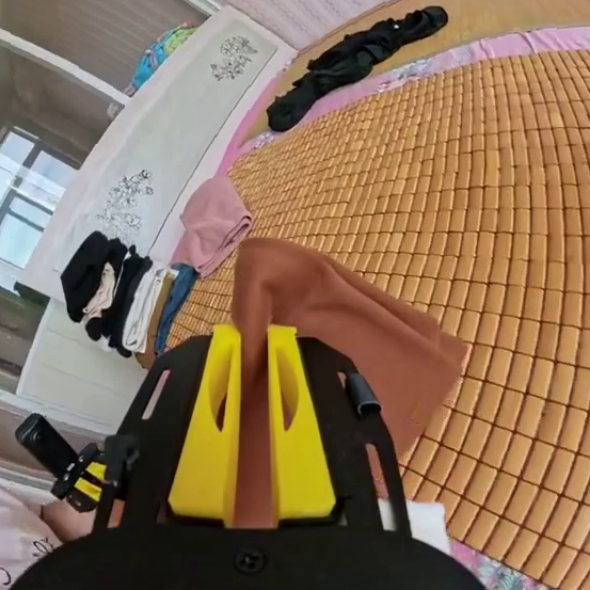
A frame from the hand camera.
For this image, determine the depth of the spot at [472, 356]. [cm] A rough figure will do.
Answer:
32 cm
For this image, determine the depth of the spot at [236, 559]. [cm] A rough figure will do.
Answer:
4 cm
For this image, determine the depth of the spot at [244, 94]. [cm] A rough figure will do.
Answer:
145 cm
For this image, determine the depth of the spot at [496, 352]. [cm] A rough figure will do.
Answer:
30 cm
